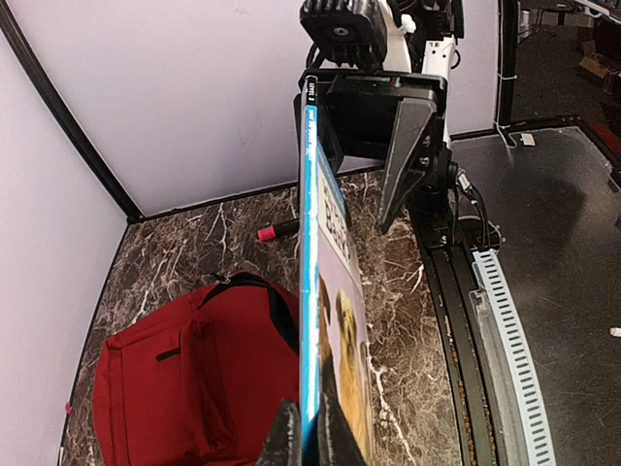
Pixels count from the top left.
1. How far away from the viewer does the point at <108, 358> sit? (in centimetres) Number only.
50.8
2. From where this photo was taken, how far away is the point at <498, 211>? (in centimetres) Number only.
54.9
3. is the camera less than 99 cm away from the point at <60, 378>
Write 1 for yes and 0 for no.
1
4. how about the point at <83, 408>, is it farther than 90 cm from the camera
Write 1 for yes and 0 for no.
0
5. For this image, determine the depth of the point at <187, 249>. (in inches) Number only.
27.9
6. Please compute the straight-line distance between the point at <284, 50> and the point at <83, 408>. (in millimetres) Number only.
811
